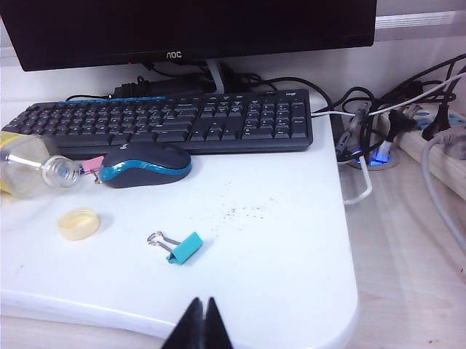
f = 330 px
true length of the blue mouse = 0.09 m
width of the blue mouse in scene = 0.05 m
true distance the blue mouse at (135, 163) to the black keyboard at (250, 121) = 0.15 m
